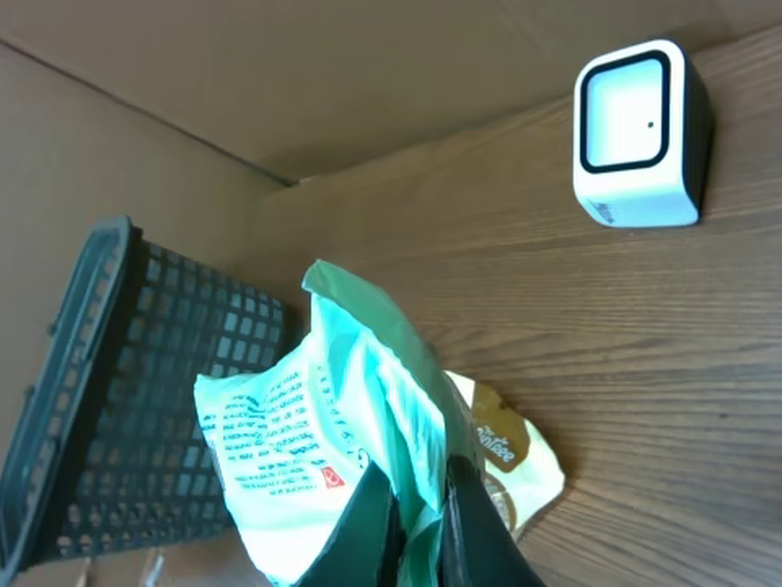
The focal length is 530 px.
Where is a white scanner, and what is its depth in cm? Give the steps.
Pixel: (644, 121)
Opposite edges: (643, 43), (643, 225)
Span in the image = 225 − 43 = 182 px
Physical span ≈ 14.0 cm
Depth = focal length × physical span ÷ span in the image = 530 × 14.0 ÷ 182 = 40.8 cm
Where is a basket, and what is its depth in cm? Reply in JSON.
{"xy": [108, 486], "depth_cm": 61.5}
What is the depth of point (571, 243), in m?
0.499
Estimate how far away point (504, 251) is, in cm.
55.6
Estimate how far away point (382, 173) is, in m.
0.776
